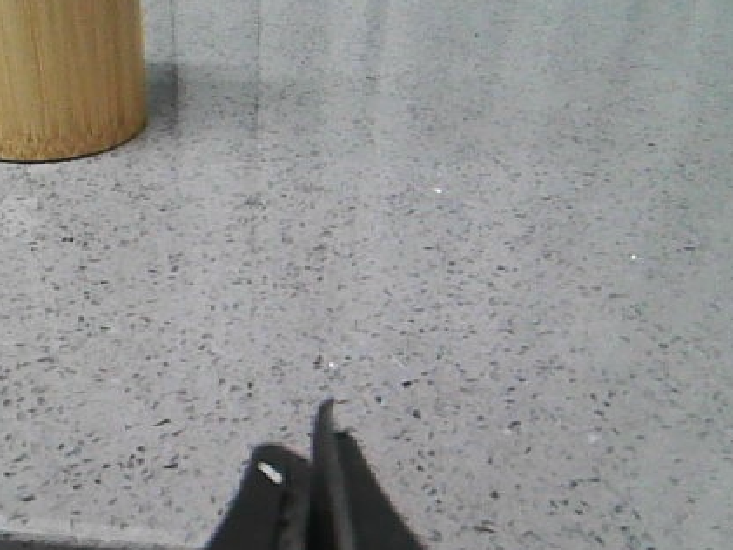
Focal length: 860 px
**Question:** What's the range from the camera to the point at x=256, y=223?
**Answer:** 0.28 m

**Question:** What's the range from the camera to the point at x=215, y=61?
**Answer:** 0.41 m

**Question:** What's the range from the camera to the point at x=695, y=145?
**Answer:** 0.36 m

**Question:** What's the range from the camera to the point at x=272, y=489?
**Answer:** 0.10 m

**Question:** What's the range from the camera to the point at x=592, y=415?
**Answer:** 0.22 m

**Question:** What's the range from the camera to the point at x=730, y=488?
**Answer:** 0.20 m

